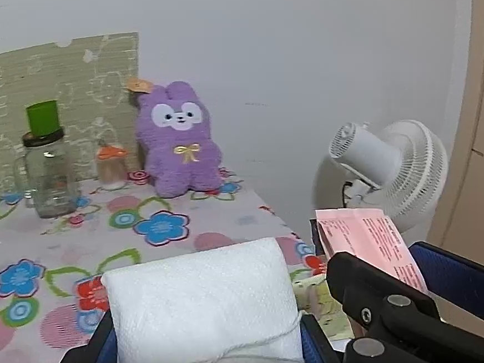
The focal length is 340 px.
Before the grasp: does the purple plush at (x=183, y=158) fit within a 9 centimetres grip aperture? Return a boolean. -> false
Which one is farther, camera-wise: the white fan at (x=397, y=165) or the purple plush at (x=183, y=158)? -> the white fan
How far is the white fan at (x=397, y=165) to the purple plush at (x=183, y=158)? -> about 47.3 centimetres
